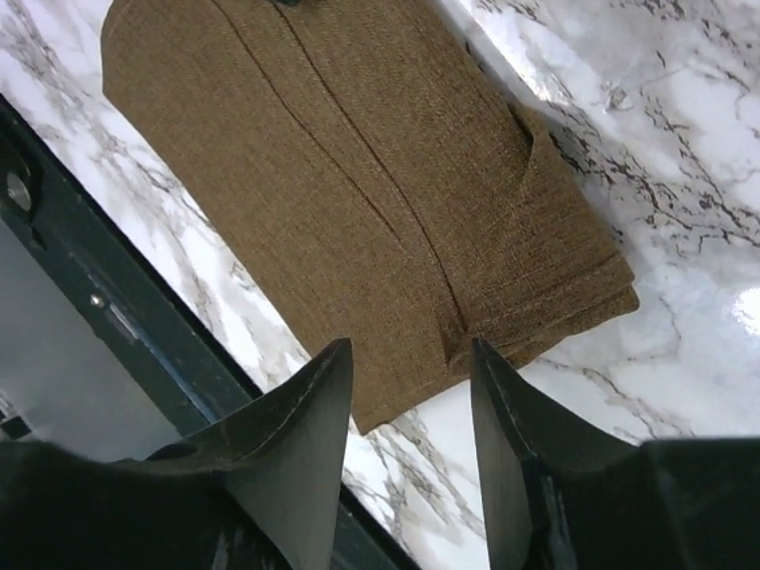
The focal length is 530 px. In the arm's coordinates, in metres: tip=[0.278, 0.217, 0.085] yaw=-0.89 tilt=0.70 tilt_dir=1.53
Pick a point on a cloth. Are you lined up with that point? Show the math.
Cloth: pixel (406, 213)
Where the gripper would land if lowered vertically: (480, 294)
Gap right in the picture ≈ -0.041 m
Gap up in the picture ≈ 0.019 m
Picture right, in the arm's axes = (cos(yaw), sin(yaw)) = (cos(-0.89), sin(-0.89)) = (0.629, -0.777)
Picture up, in the arm's axes = (-sin(yaw), cos(yaw)) = (0.777, 0.629)
Move = gap right * picture right + gap up * picture up = -0.041 * (0.629, -0.777) + 0.019 * (0.777, 0.629) = (-0.011, 0.044) m
New position = tip + move = (0.278, 0.217) + (-0.011, 0.044) = (0.267, 0.261) m
Distance to move = sqrt((-0.011)^2 + 0.044^2) = 0.045 m
Lined up (within 0.02 m)? 0.045 >= 0.02, so no
